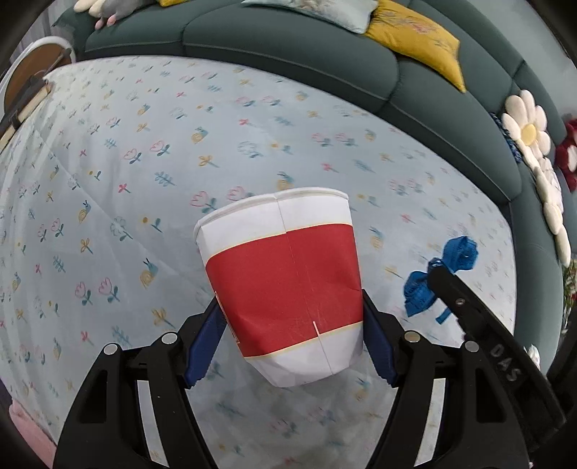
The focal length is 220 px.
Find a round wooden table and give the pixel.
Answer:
(30, 71)

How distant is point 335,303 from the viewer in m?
0.096

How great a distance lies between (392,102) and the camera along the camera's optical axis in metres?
0.521

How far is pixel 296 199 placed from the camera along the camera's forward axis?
0.104m

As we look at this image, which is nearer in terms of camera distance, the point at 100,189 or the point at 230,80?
the point at 100,189

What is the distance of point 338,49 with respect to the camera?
0.454 metres

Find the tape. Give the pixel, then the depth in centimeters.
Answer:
(460, 254), 13.4 centimeters

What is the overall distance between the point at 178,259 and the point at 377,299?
16.7 cm

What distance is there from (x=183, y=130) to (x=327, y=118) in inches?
6.45

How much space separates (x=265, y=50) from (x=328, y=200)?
0.639 metres

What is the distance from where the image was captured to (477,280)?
21.3 cm

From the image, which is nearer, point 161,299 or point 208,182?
point 161,299

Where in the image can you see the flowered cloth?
(180, 152)

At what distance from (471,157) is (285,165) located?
73.4 cm

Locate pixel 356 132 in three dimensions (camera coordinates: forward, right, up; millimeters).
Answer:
(240, 80, 124)

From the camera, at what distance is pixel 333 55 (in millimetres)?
462

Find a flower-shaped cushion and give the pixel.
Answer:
(533, 144)

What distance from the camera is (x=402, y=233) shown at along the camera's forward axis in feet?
0.672

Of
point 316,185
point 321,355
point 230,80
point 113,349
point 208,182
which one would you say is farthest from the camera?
point 230,80

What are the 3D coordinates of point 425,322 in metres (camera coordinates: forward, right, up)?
(0.179, 0.136, -0.088)

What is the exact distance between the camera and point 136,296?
0.136 m
